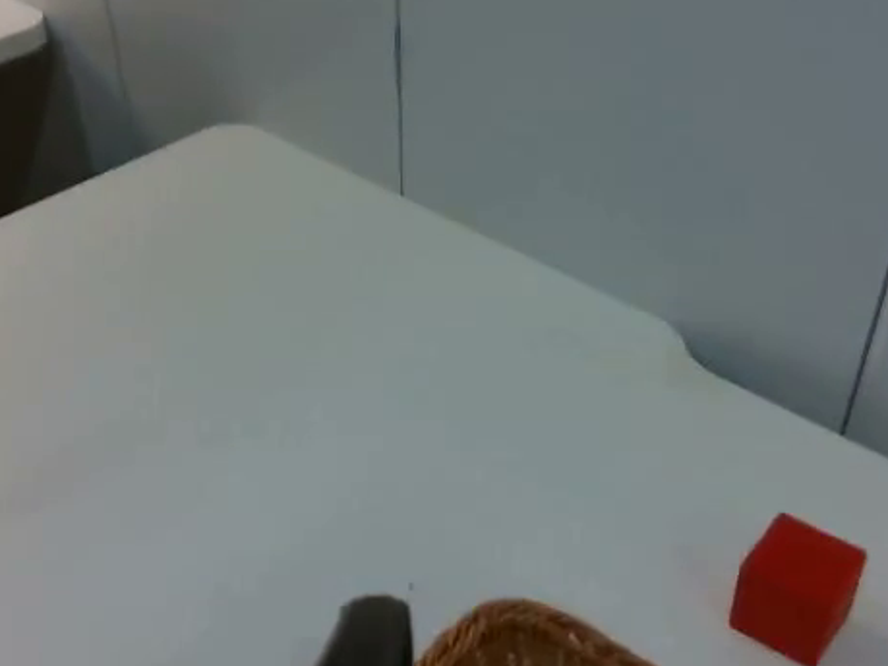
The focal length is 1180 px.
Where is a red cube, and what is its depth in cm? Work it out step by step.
Pixel: (798, 587)
Endpoints: (766, 646), (823, 531)
Size in pixels = sqrt((823 - 766)**2 + (646 - 531)**2) = 128 px
Real size ~ 6.7 cm
Distance from the camera = focal length * real size / size in pixels = 1180 * 6.7 / 128 = 61.8 cm
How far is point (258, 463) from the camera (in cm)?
73.6
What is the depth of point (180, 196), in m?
0.995
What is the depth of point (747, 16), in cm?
69.3
